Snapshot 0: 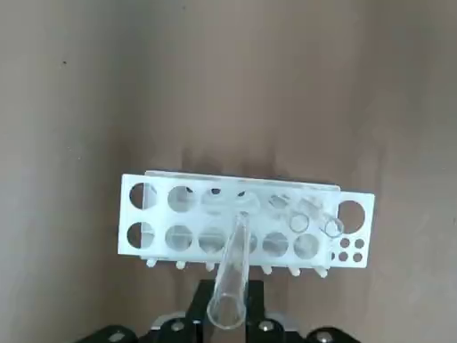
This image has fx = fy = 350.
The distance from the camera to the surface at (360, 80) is 39.1cm.
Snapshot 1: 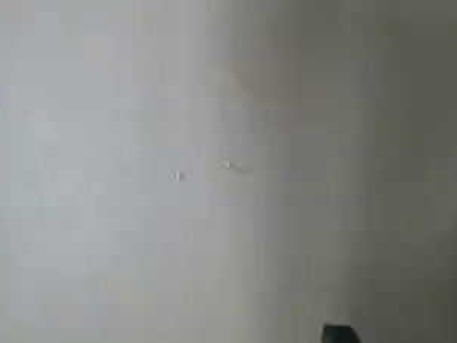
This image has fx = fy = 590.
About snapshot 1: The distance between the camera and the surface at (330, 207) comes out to 61.7cm.
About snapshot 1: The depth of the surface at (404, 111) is 59.6cm.
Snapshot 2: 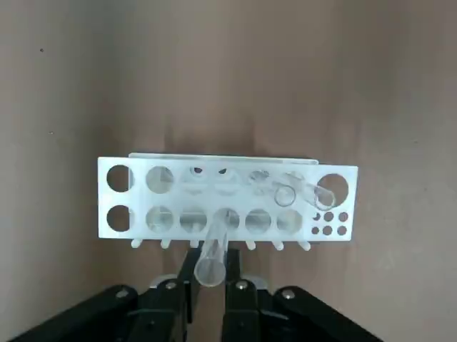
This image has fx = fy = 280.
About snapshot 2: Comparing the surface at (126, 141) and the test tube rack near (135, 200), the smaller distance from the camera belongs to the test tube rack near (135, 200).
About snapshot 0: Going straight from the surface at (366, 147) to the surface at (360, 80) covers 7.7cm.
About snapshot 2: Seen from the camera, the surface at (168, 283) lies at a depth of 11.7cm.
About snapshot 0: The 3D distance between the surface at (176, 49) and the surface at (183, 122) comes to 7.9cm.
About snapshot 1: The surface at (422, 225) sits 63.0cm from the camera.
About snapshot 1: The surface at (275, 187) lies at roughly 60.6cm from the camera.
